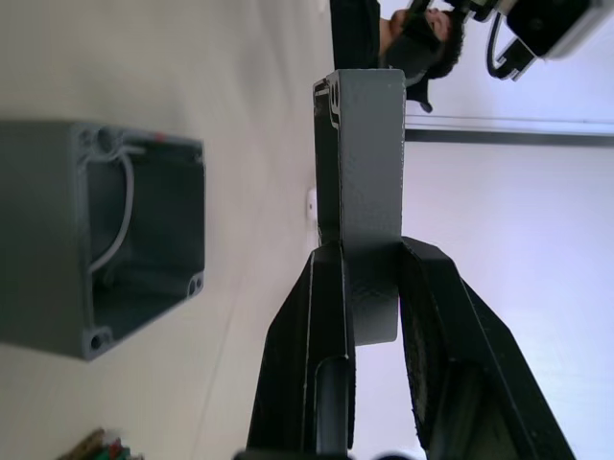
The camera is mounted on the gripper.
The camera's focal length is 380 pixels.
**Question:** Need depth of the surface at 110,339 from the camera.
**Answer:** 12.4 cm.

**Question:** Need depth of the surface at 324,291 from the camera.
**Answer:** 7.2 cm.

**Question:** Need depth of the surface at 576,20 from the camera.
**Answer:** 21.0 cm.

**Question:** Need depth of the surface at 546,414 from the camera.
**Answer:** 5.4 cm.

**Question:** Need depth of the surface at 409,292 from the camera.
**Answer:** 8.2 cm.

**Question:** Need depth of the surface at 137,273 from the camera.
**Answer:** 17.5 cm.

